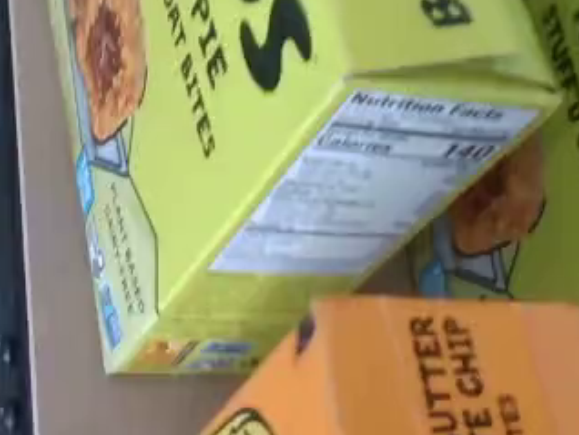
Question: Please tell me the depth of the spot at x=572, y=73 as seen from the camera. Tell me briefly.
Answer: Estimated at 282 mm.

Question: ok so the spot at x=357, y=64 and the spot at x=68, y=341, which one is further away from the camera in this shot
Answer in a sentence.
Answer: The spot at x=68, y=341 is the more distant one.

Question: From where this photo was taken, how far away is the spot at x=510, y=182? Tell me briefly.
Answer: Roughly 307 mm.

